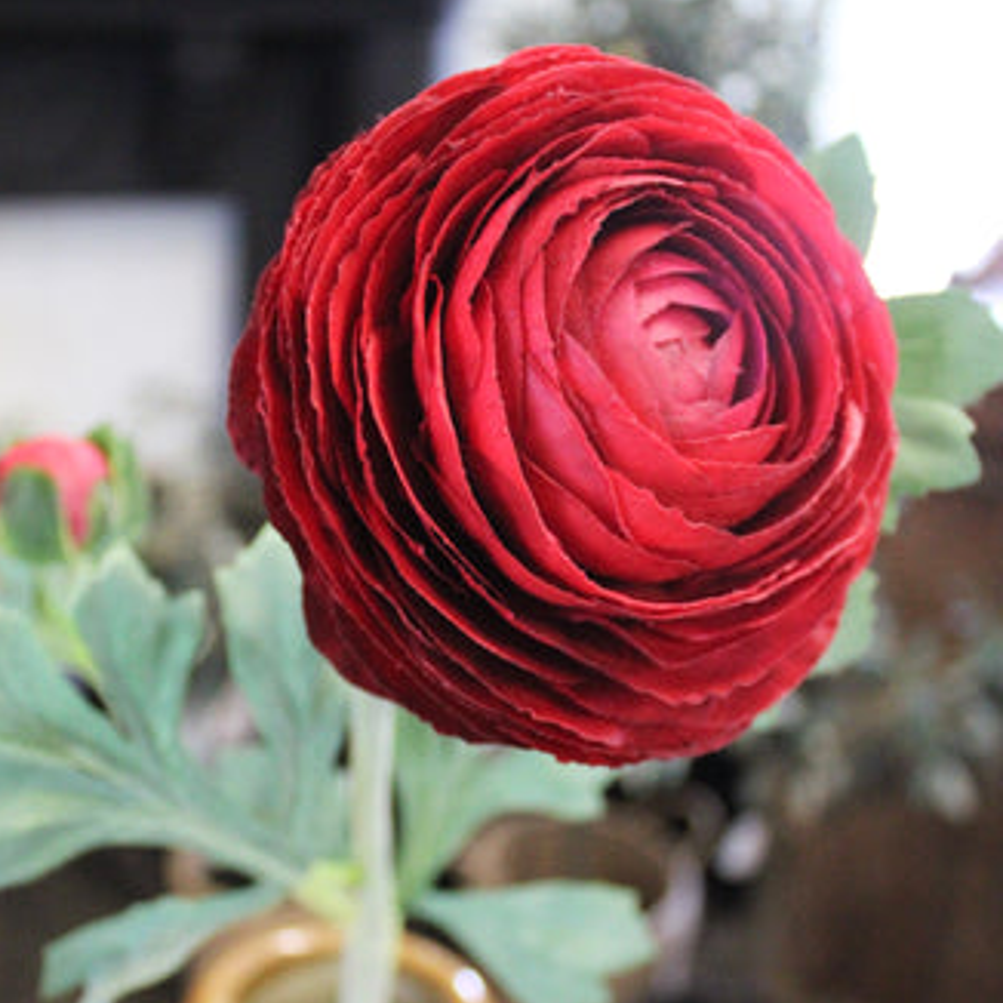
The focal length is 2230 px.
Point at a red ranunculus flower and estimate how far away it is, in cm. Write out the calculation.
Pixel: (570, 410)
Opposite edges: (496, 66), (644, 755)
Span in the image = √((644 - 496)² + (755 - 66)²) = 705 px
Actual span ≈ 8.8 cm
Depth = focal length · actual span / span in the image = 2230 · 8.8 / 705 = 27.8 cm
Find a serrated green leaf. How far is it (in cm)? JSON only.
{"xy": [63, 816], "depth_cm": 35.5}
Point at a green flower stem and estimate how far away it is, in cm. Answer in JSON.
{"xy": [370, 903], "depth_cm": 35.8}
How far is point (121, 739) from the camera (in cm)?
35.8
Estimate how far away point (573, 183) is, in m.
0.281
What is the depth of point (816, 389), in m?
0.284
